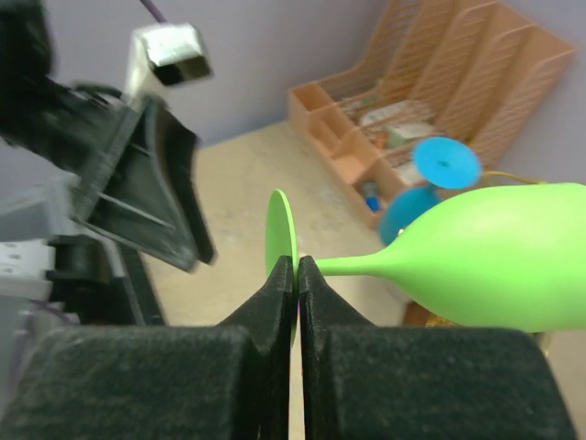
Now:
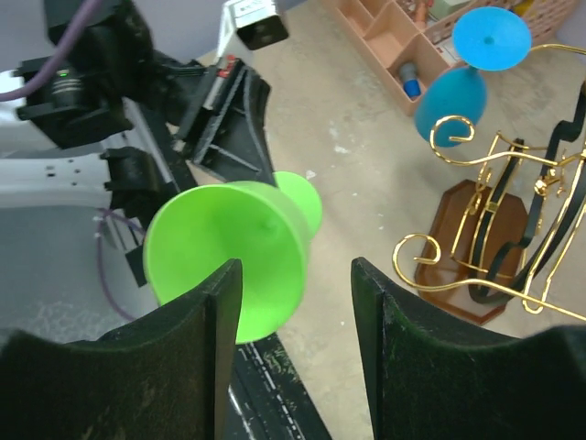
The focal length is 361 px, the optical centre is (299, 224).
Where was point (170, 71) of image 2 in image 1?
moved
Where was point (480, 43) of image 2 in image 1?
[438, 165]
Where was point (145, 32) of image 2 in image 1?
moved
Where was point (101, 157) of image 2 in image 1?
[48, 243]
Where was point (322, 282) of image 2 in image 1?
hidden
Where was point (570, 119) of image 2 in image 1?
hidden
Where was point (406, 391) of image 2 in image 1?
on the gripper
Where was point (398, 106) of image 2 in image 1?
[361, 219]
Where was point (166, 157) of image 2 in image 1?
[121, 250]
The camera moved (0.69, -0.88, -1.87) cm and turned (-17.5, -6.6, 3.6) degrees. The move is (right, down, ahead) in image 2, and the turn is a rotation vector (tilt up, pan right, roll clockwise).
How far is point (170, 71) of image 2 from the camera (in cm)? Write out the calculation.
Same point in image 1: it moved, so can't triangulate
Estimated depth ~ 32.9 cm
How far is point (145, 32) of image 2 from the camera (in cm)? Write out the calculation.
Same point in image 1: it moved, so can't triangulate
Estimated depth ~ 29.8 cm
